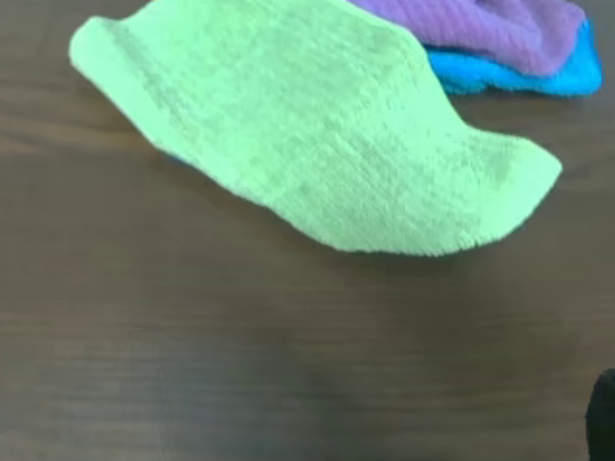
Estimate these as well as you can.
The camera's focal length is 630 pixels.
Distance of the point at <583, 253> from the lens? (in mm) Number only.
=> 372
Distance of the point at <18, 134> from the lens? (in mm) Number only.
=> 345
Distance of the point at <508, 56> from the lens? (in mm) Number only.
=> 398
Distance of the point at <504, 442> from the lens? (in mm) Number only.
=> 297
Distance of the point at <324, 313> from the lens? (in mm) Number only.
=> 318
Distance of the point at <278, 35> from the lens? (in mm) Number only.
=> 368
